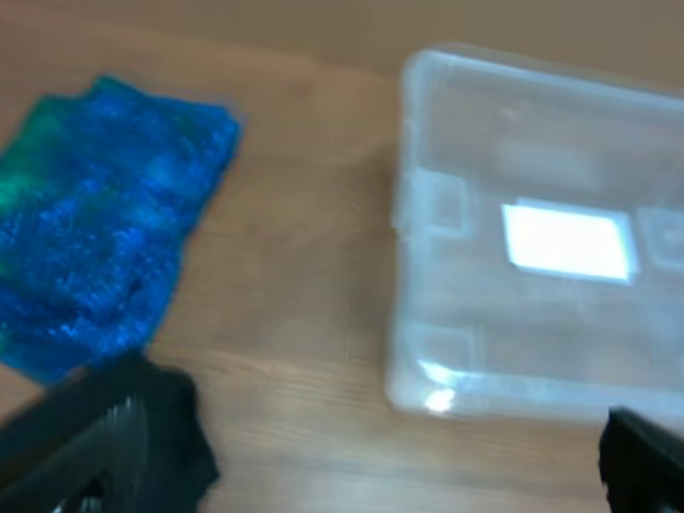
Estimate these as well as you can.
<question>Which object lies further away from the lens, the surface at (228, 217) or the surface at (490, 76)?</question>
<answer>the surface at (228, 217)</answer>
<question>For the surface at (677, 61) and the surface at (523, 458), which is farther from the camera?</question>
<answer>the surface at (677, 61)</answer>
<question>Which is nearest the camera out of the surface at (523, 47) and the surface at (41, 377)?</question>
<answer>the surface at (41, 377)</answer>
